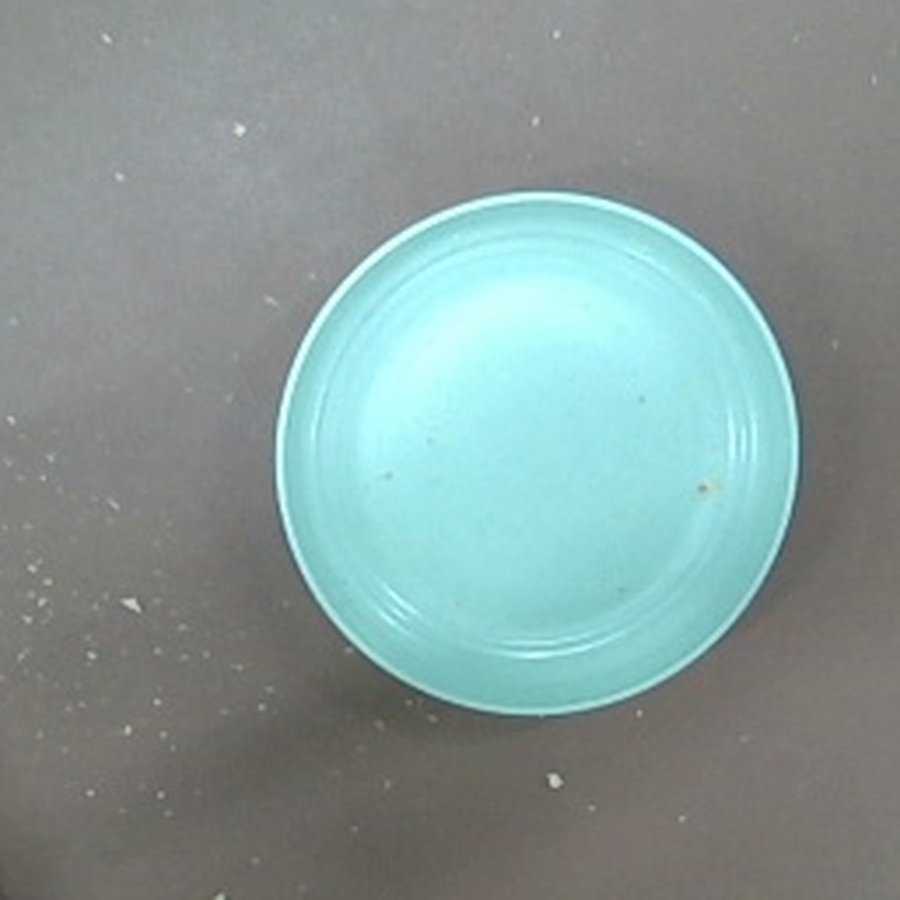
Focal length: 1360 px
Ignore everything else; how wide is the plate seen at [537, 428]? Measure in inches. 7.8 inches
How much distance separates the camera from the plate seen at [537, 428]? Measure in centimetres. 52.7 centimetres
